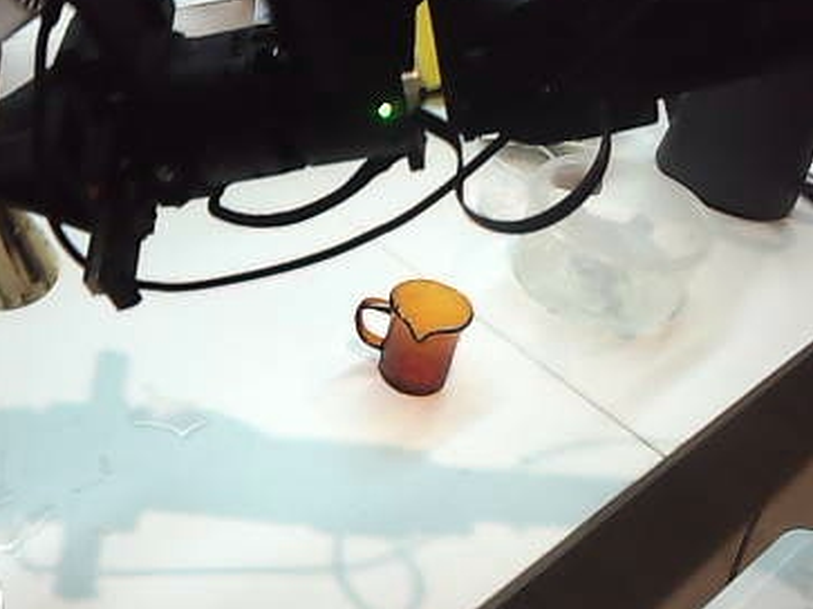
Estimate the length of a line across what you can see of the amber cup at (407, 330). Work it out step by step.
Physical size ≈ 7.5 cm
Opposite edges: (386, 380), (428, 281)
Size in the image = √((428 - 386)² + (380 - 281)²) = 108 px
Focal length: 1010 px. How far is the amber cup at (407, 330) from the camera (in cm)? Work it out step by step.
Distance from the camera = focal length × physical size / size in the image = 1010 × 7.5 / 108 = 70.1 cm
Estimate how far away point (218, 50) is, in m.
0.394
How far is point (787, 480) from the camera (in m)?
1.845
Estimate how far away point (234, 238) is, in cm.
79.9
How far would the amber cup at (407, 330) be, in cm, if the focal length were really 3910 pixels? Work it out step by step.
Distance from the camera = focal length × physical size / size in the image = 3910 × 7.5 / 108 = 271.5 cm
